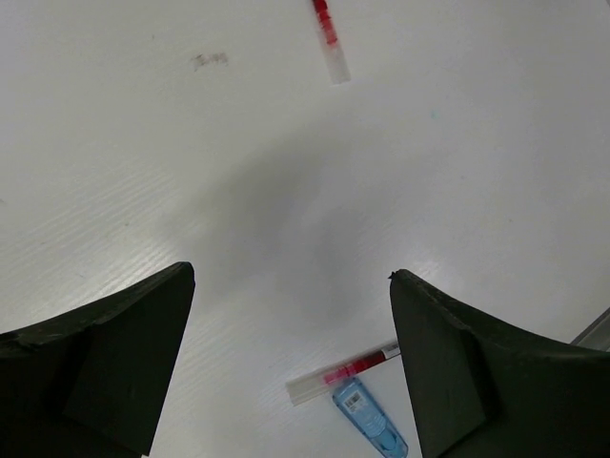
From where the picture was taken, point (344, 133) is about 30.1 cm away.
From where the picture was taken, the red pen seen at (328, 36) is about 29.4 cm away.
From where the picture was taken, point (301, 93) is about 29.3 cm away.
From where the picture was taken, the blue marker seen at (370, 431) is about 29.8 cm away.
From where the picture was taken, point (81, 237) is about 26.0 cm away.
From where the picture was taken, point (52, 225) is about 25.6 cm away.
